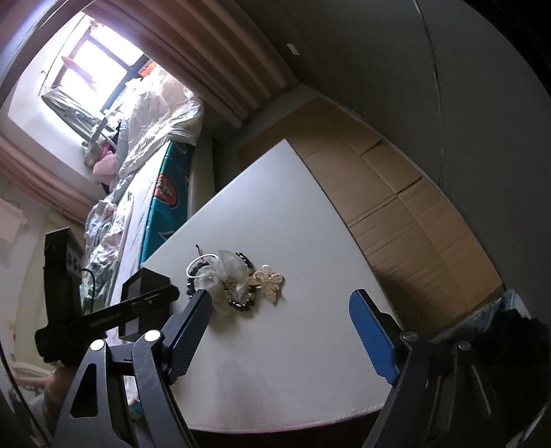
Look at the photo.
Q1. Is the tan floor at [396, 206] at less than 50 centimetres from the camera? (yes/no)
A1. no

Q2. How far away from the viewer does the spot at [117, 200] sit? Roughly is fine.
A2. approximately 110 centimetres

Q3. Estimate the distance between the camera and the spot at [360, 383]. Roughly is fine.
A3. approximately 13 centimetres

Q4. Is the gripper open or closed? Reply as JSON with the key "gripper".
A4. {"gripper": "open"}

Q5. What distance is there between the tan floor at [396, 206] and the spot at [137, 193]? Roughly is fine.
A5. approximately 103 centimetres

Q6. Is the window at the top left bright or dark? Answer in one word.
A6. Bright

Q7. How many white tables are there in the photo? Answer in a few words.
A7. Just one

